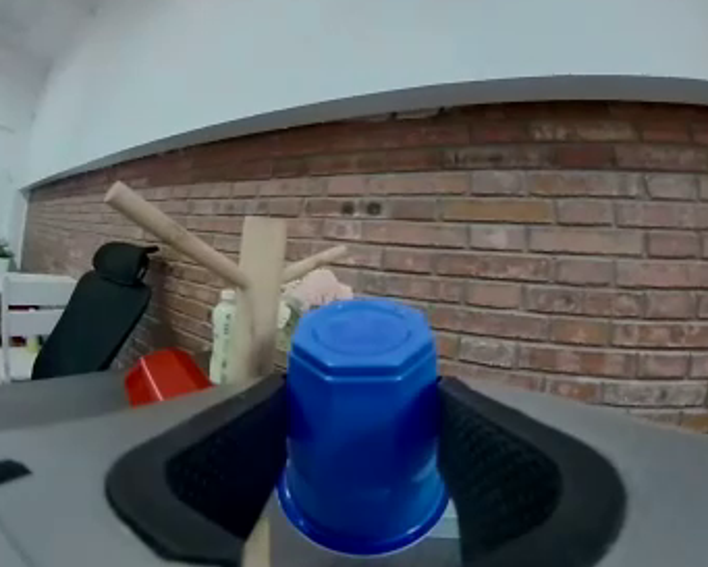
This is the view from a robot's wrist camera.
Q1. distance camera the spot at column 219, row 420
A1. 8.3cm.

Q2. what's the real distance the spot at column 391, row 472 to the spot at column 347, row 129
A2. 79.6cm.

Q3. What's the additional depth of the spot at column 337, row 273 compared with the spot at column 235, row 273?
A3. 64.8cm.

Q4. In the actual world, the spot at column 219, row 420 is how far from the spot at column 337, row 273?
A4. 69.7cm.

